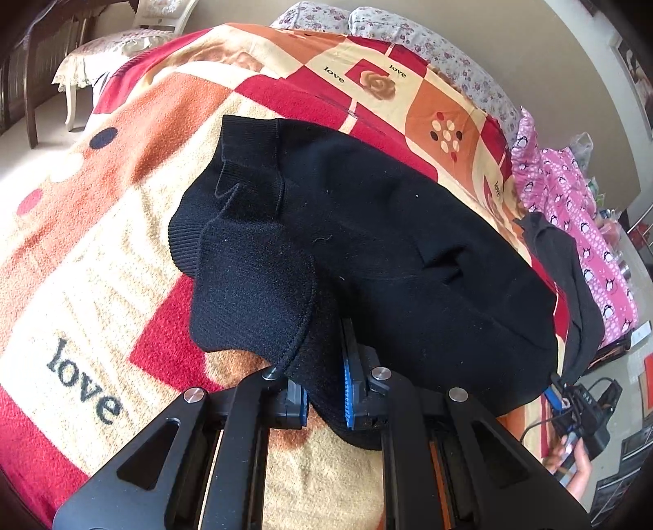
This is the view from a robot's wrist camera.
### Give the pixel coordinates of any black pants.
<408, 253>

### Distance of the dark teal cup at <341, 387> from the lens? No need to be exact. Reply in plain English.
I can't see the dark teal cup here.

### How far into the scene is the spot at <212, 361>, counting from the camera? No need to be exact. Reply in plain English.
Maybe 5 inches.

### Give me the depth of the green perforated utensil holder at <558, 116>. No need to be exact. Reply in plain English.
I can't see the green perforated utensil holder here.

